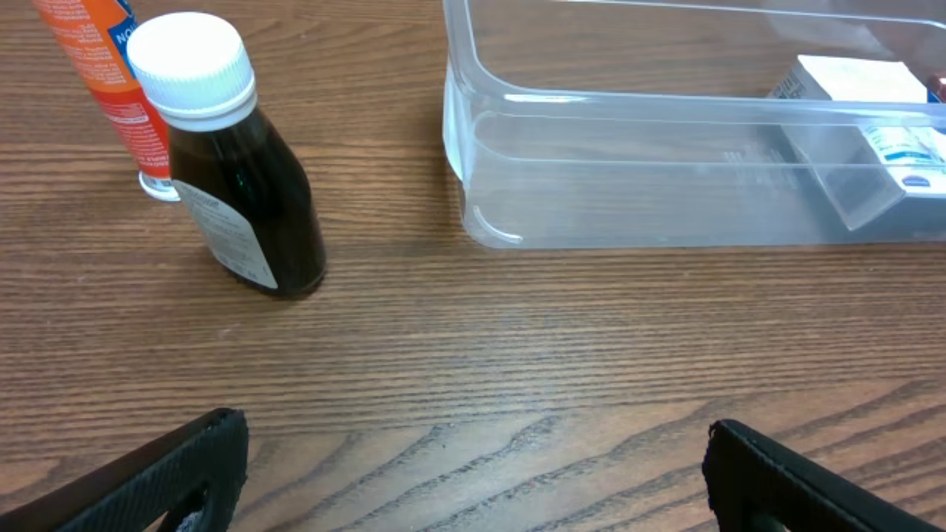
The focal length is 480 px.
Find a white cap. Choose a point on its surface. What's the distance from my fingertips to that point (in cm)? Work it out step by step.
Where the fingertips would meet: at (470, 437), depth ≈ 9.5 cm
White cap: at (188, 58), depth ≈ 12.7 cm
Ahead = object depth − fingertip depth = 12.7 − 9.5 = 3.2 cm
Right of the fingertips ≈ -7.6 cm
Down from the fingertips ≈ -9.0 cm
Total distance = √(ahead² + right² + down²) = √(3.2² + (-7.6)² + (-9.0)²) = 12.2 cm
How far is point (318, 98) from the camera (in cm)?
28.8
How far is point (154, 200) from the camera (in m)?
0.234
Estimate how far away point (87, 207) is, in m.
0.228
